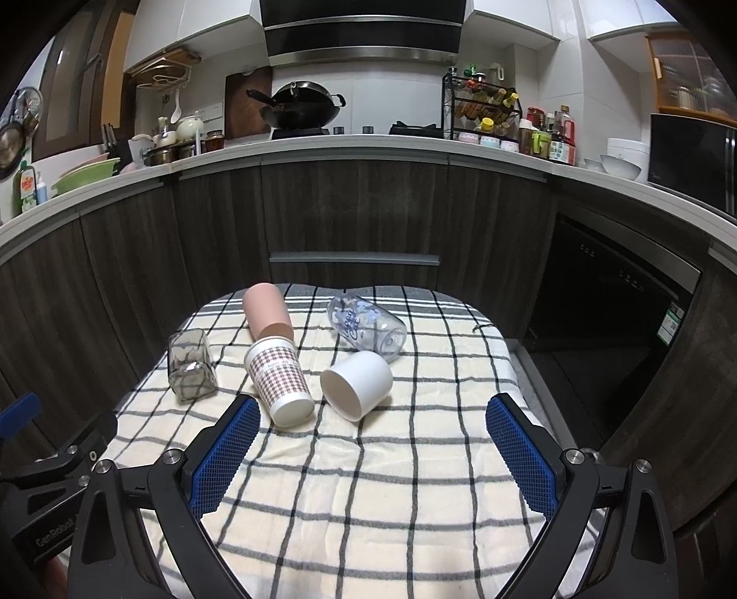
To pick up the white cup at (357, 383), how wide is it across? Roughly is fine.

8 cm.

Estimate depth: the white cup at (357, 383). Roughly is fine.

29 cm.

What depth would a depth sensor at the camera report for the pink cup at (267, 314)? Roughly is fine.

40 cm.

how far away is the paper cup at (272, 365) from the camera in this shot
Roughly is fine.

31 cm.

